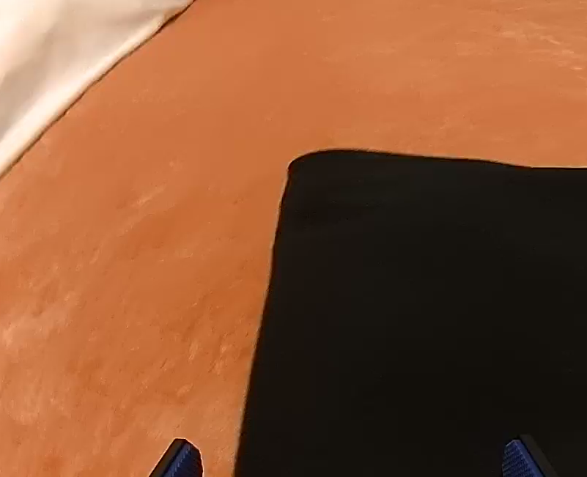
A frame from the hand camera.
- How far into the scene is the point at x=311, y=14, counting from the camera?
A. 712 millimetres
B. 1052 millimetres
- A
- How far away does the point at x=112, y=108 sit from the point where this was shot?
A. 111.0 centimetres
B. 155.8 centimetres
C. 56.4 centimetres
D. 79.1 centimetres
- C
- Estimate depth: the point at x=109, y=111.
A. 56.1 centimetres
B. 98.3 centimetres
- A
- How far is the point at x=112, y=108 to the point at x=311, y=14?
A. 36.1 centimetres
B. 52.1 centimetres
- A
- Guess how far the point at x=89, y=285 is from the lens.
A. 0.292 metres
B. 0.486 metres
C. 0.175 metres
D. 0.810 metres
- A
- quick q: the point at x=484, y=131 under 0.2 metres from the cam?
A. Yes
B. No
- B
